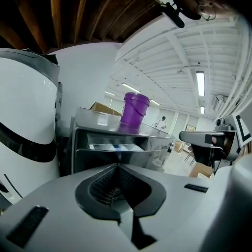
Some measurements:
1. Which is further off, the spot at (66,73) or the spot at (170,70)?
The spot at (170,70).
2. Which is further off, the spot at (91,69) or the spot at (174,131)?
The spot at (174,131).
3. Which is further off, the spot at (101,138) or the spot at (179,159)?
The spot at (179,159).
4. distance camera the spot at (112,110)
About 4.1 feet.
